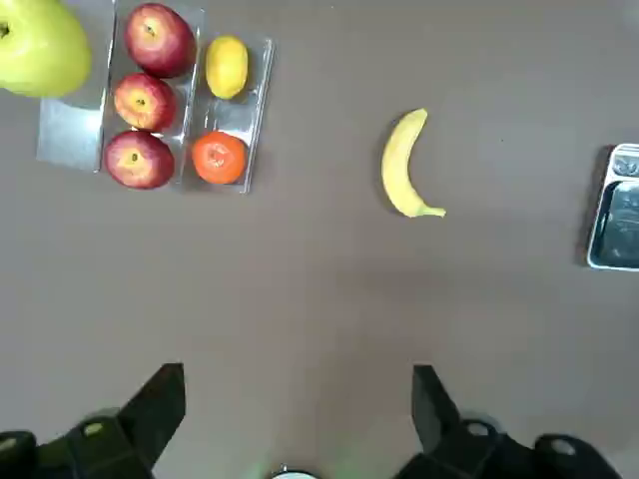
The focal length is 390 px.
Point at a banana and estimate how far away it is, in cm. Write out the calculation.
Pixel: (405, 165)
Opposite edges: (399, 120), (417, 215)
Apparent span = √((417 − 399)² + (215 − 120)²) = 97 px
True span ≈ 15.2 cm
Depth = focal length × true span ÷ apparent span = 390 × 15.2 ÷ 97 = 61.1 cm
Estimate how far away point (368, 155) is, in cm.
62.3
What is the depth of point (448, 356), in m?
0.691
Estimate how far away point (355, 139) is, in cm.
61.8
